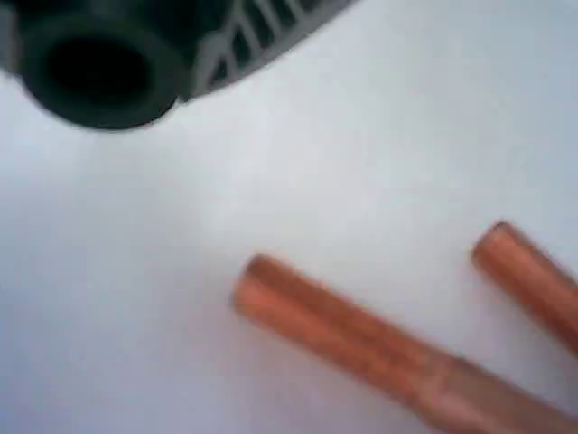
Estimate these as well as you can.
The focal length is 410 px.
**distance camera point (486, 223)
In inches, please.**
6.4 inches

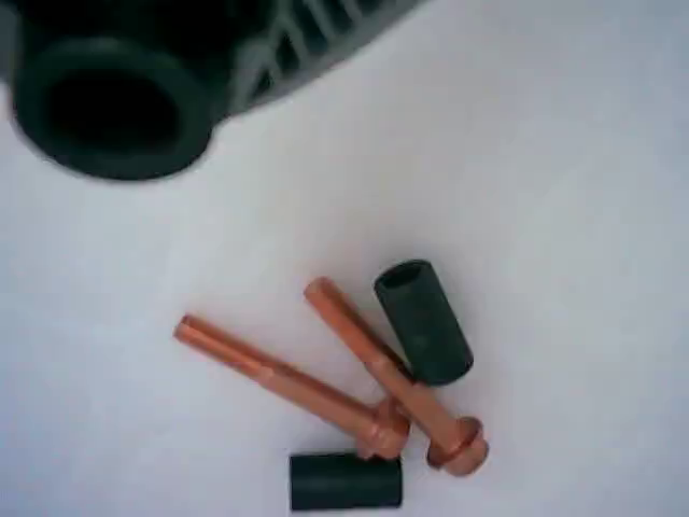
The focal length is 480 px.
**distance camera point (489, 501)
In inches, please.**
10.2 inches

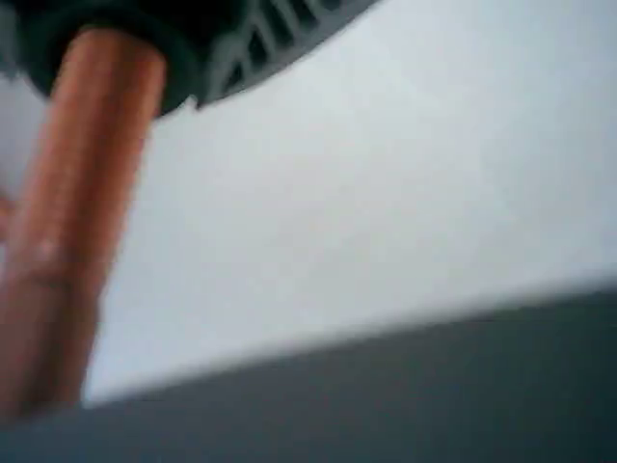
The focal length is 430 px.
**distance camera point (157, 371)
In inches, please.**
9.3 inches

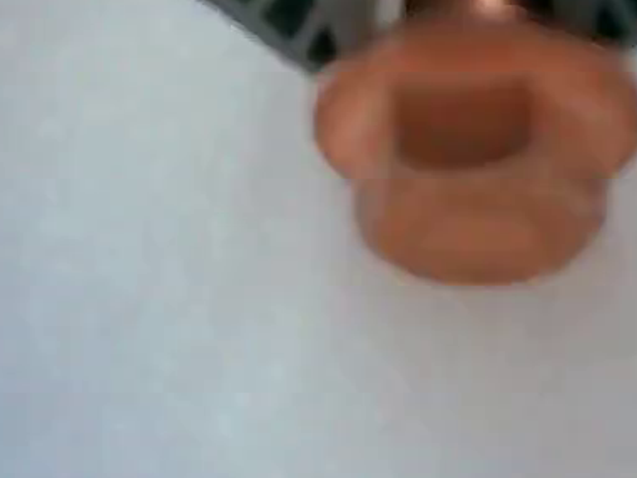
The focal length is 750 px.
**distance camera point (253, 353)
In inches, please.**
5.7 inches

